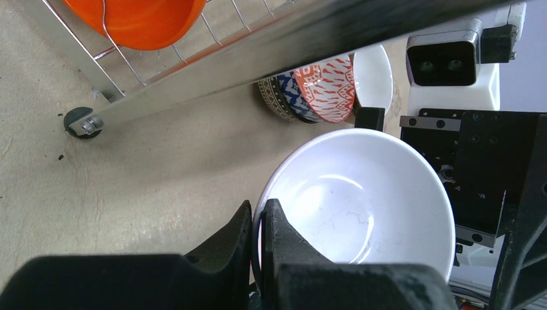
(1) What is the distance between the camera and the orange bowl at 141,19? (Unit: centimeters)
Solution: Maybe 16.8 cm.
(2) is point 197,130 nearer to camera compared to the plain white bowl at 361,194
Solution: nope
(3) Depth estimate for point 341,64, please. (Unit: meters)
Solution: 0.333 m, roughly.
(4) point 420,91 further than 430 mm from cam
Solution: nope
